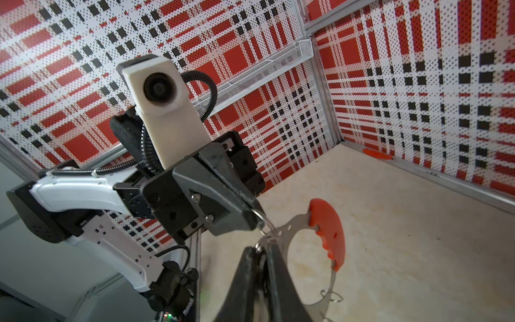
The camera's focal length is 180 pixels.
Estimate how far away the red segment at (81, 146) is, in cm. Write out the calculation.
Real span ~ 6.8 cm
Opposite edges: (73, 154), (88, 140)
Span in pixels = sqrt((88 - 73)**2 + (154 - 140)**2) = 21 px
Distance from the camera = focal length * real span / span in pixels = 180 * 6.8 / 21 = 58.3 cm
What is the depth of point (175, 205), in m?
0.157
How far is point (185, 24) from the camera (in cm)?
58.4
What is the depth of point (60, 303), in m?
0.768
